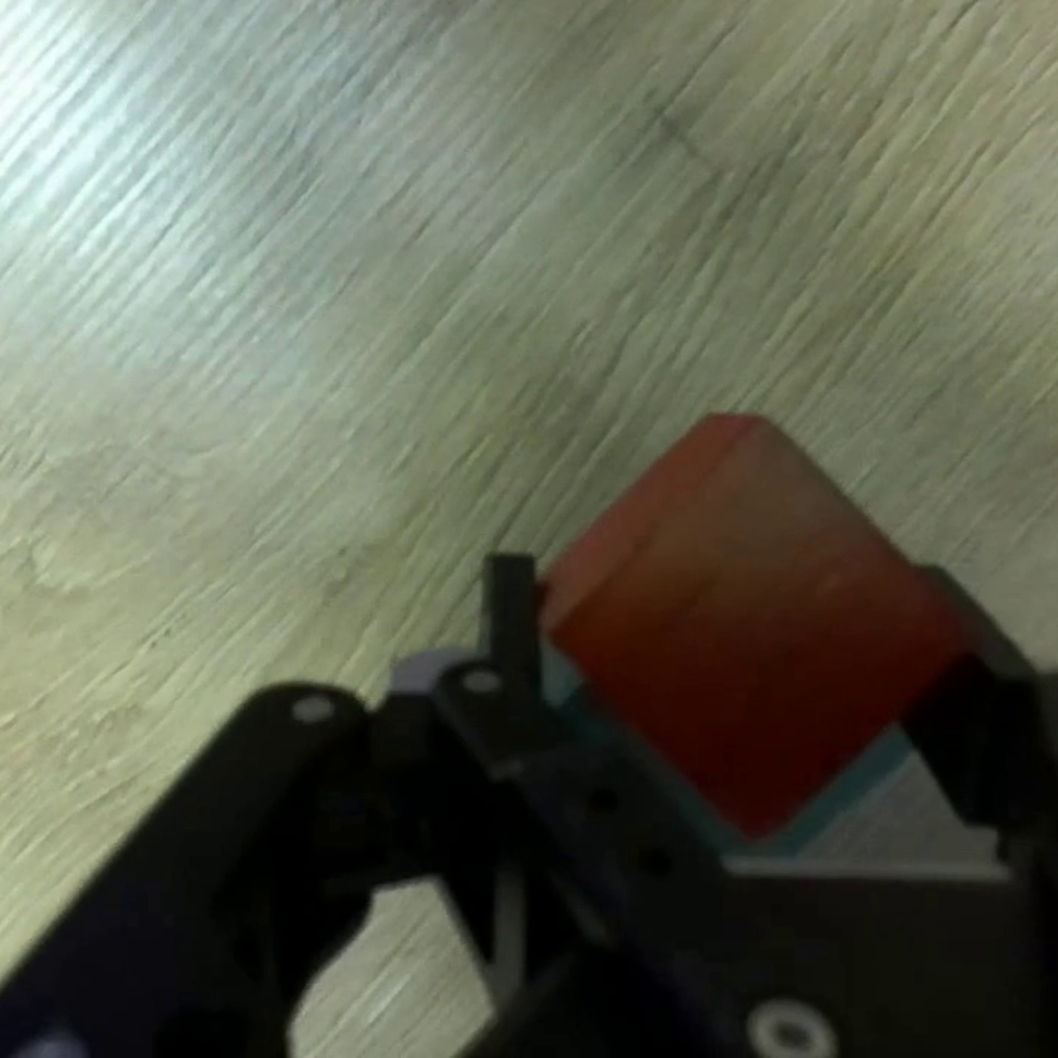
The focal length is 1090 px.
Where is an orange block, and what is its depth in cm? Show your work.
Position in the image: (759, 635)
Endpoints: (622, 497), (865, 746)
Size in pixels = sqrt((865 - 622)**2 + (746 - 497)**2) = 348 px
Physical size ~ 4.6 cm
Depth = focal length * physical size / size in pixels = 1090 * 4.6 / 348 = 14.4 cm
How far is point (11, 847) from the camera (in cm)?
22.4
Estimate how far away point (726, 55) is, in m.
0.222
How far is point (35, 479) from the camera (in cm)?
21.6
